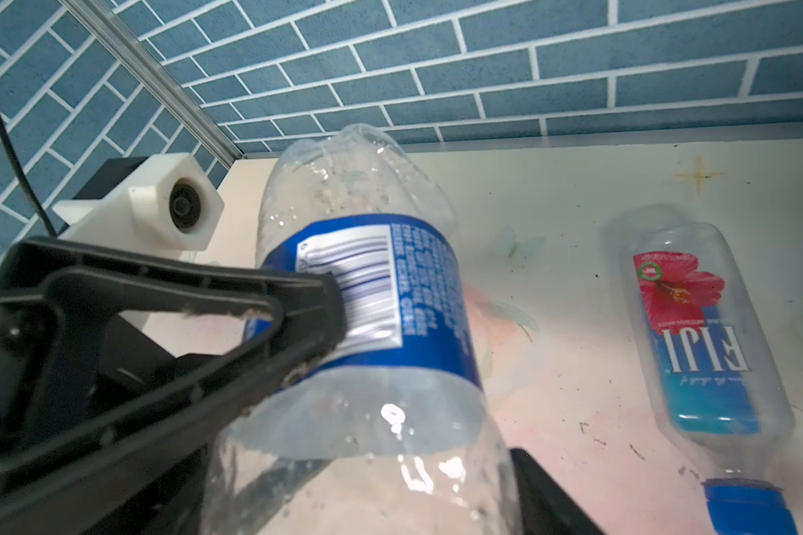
**Question:** how far left or right do the fingers have to go to be in line with the blue cap at [747, 508]
Tell me briefly.
**Answer:** About 7.4in to the right.

**Question:** Left or right of the gripper: the red flower label at [680, 290]? Answer in a sentence.
**Answer:** The answer is right.

**Question:** by how far is the blue label at [391, 262] above or below the gripper axis in the wrist cam image
Answer in a sentence.
**Answer:** Shift 1.8in up to line up.

